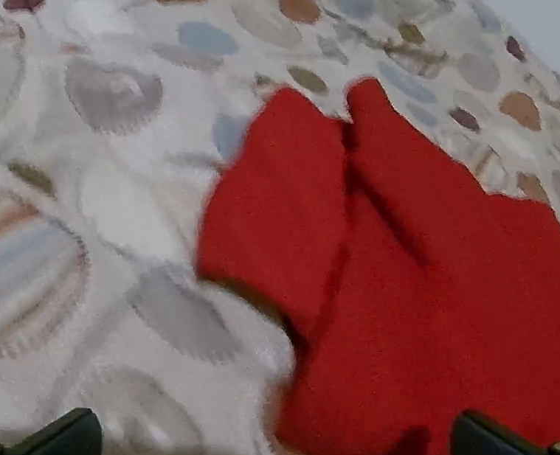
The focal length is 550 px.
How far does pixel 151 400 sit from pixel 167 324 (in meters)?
0.036

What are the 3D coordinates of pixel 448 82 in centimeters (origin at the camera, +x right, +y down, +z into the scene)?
(19.7, -17.4, 60.9)

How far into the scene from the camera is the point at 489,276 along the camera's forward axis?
0.295 m

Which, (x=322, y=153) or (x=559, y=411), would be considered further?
(x=322, y=153)

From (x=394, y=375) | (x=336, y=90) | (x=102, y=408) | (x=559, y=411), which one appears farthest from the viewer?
(x=336, y=90)

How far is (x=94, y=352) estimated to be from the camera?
0.179 m

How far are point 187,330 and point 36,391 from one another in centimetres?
6.3

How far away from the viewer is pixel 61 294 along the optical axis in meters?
0.193

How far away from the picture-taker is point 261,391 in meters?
0.195

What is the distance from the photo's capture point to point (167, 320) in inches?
8.05

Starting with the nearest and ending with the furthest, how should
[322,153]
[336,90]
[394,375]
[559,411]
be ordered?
[394,375]
[559,411]
[322,153]
[336,90]

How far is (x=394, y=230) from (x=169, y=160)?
12.6cm

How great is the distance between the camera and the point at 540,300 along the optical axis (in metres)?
0.299

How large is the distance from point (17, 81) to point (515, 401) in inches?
11.62

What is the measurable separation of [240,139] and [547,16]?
1.437 metres

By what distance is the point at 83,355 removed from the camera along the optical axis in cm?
17.7

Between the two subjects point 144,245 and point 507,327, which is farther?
point 507,327

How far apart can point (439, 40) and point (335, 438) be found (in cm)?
58.0

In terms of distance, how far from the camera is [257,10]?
0.489 metres

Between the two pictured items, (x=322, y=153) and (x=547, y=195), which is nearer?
(x=322, y=153)

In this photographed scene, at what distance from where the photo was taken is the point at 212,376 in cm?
19.1

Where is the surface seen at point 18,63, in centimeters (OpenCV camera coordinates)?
(-13.7, -9.0, 25.8)

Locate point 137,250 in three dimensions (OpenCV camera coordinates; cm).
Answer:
(-6.2, 0.9, 23.2)
